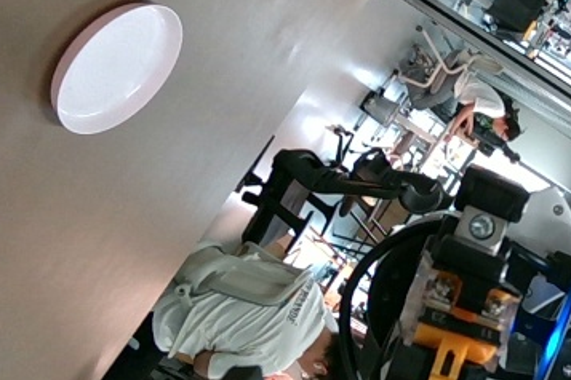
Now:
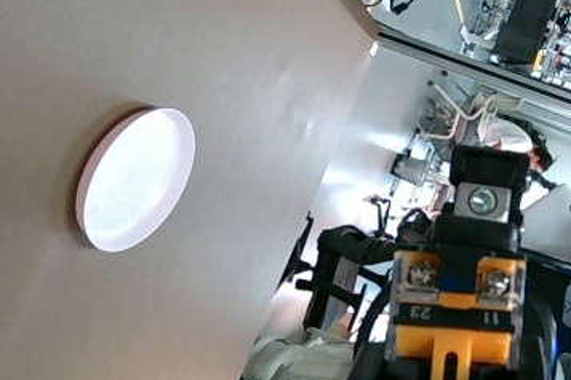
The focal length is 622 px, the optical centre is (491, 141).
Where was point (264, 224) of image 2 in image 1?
[230, 136]
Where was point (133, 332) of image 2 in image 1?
[81, 214]
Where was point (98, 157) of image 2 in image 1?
[84, 39]
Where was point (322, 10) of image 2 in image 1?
out of view
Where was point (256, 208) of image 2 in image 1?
[226, 119]
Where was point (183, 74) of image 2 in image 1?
out of view
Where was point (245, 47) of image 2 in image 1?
out of view
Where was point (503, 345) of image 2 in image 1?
moved
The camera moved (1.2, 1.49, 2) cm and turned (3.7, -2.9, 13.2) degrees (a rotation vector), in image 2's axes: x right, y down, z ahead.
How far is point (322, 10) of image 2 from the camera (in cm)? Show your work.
In image 1: out of view, so can't triangulate
Estimated depth ~ 111.7 cm
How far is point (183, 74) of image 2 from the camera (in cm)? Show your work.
In image 1: out of view, so can't triangulate
Estimated depth ~ 78.2 cm
